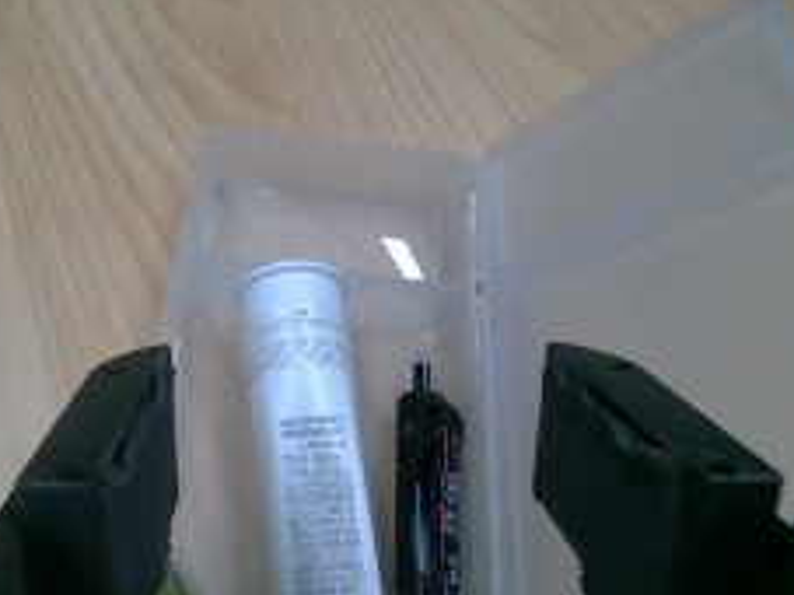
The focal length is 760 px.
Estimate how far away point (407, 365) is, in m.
0.188
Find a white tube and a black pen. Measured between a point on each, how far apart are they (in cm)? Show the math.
White tube: pixel (292, 295), depth ≈ 16.4 cm
Black pen: pixel (431, 425), depth ≈ 17.0 cm
Offset in the image plane ≈ 4.2 cm
Depth offset = 17.0 - 16.4 = 0.6 cm
Straight-line distance = √(offset in the image plane² + depth offset²) = √(4.2² + 0.6²) = 4.2 cm
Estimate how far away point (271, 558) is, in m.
0.146
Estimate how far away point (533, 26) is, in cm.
25.7
